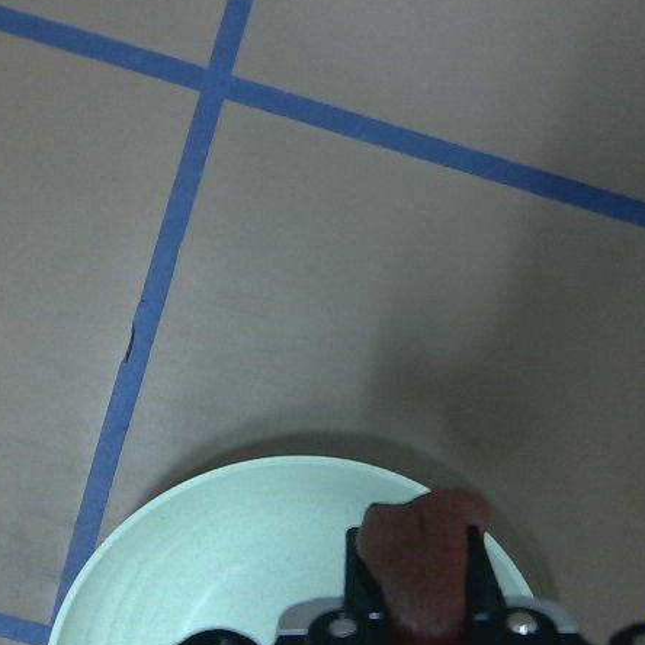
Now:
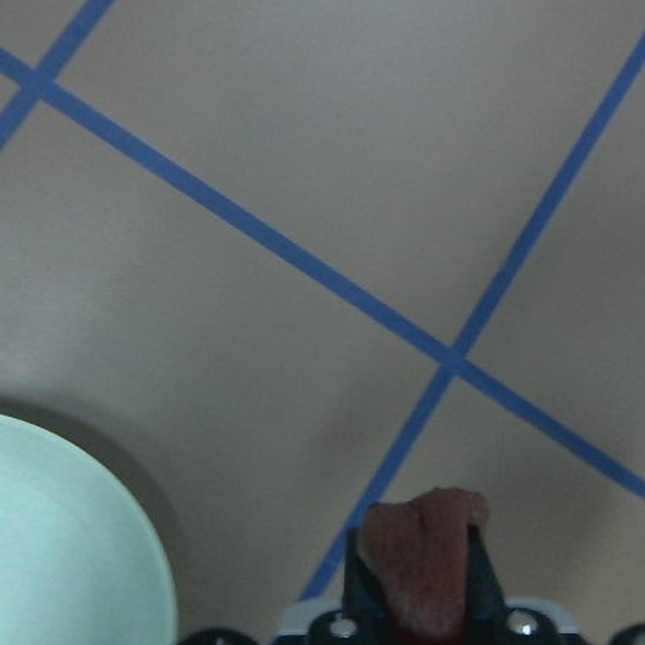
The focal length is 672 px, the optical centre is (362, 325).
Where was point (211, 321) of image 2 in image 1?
[479, 288]
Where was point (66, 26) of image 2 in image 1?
[225, 6]
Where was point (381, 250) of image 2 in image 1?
out of view
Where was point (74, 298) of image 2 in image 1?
[326, 306]
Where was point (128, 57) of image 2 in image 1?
[300, 15]
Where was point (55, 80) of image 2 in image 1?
[232, 72]
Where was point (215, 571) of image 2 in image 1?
[563, 564]
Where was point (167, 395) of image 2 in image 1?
[455, 384]
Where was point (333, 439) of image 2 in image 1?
out of view
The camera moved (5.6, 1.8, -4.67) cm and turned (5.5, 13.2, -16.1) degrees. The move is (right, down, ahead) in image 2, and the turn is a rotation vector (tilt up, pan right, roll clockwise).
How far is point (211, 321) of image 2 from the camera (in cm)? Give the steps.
Same point in image 1: (479, 288)
Lens distortion: small
With the camera's turn undone = (479, 288) rotated by (-5.5, -13.2, 16.1) degrees = (321, 364)
Shift in x = 321 - 211 = 110 px
Pixels from centre = 321 - 362 = -41 px
Depth = (focal length × move right - pixels from centre × move ahead) / shift = (672 × 5.6 - (-41) × (-4.67)) / 110 = (3763.2 - 191.47) / 110 = 3571.73 / 110 = 32.5 cm
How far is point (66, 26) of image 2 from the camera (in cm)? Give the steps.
Same point in image 1: (225, 6)
Lens distortion: small
With the camera's turn undone = (225, 6) rotated by (-5.5, -13.2, 16.1) degrees = (155, 18)
Shift in x = 155 - 66 = 89 px
Pixels from centre = 155 - 362 = -207 px
Depth = (focal length × move right - pixels from centre × move ahead) / shift = (672 × 5.6 - (-207) × (-4.67)) / 89 = (3763.2 - 966.69) / 89 = 2796.51 / 89 = 31.4 cm
